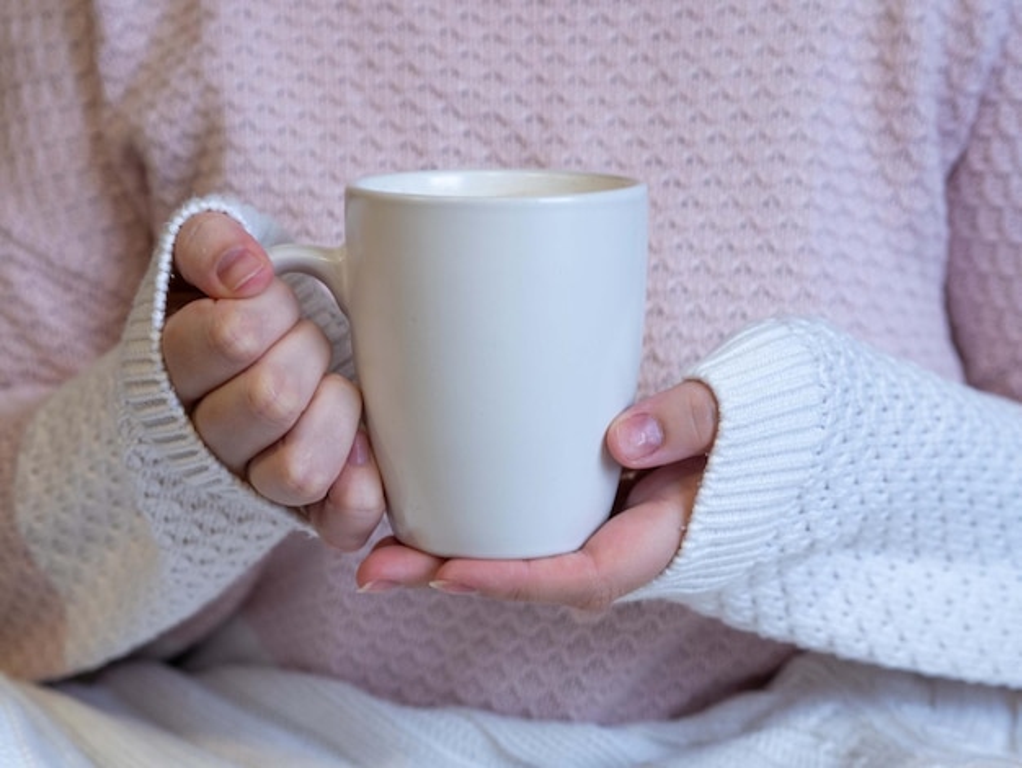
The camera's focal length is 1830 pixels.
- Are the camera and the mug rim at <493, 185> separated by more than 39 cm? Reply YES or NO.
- YES
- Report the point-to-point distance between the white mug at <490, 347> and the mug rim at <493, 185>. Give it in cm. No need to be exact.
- Looks like 8 cm.
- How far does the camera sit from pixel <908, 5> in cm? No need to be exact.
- 65 cm or so.
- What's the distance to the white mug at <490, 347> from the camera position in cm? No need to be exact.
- That's 48 cm.
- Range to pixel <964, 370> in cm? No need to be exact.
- Roughly 71 cm from the viewpoint.
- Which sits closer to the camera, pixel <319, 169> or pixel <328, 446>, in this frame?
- Pretty sure it's pixel <328, 446>.
